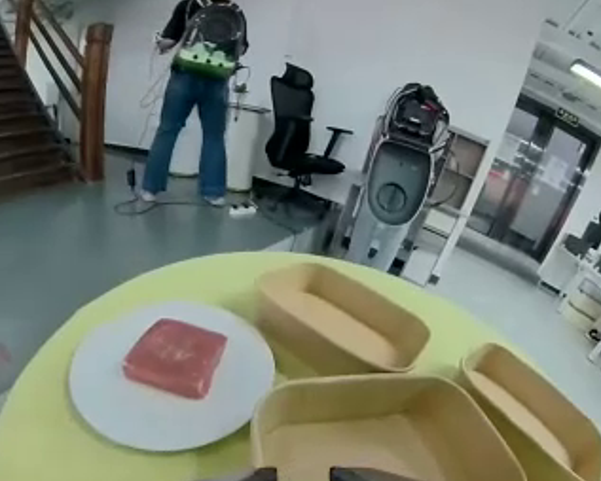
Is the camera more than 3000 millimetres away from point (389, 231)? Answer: no
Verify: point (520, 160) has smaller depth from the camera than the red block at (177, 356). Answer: no
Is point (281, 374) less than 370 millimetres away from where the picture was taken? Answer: yes
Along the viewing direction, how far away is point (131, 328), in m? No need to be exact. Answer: 0.21 metres
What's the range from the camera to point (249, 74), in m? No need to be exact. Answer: 2.75 metres
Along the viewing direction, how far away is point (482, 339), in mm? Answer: 362 millimetres
